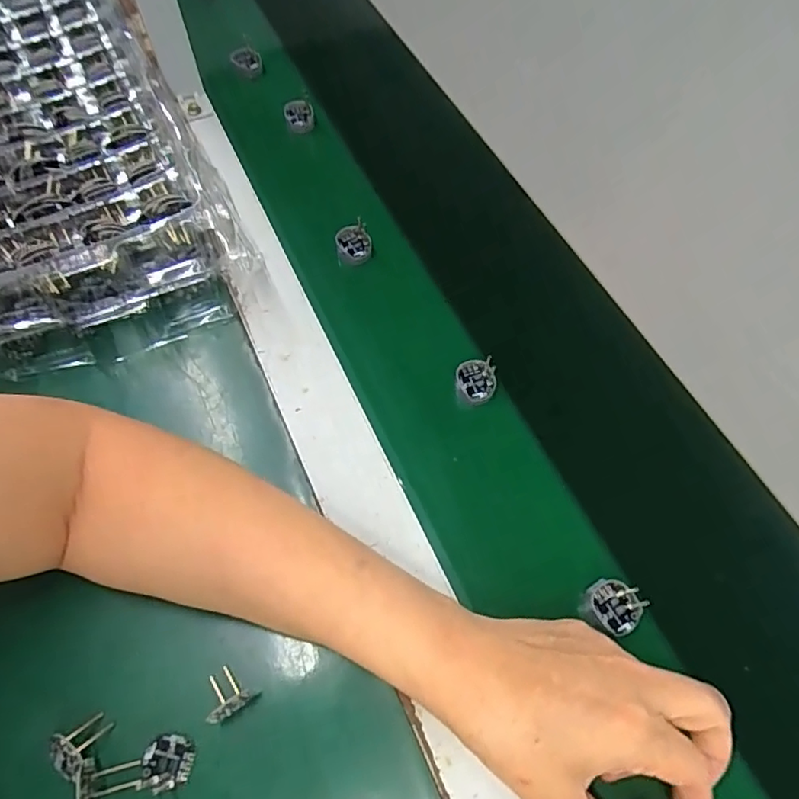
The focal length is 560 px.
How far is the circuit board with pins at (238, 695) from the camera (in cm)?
28.2
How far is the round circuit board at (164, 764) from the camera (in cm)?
27.4
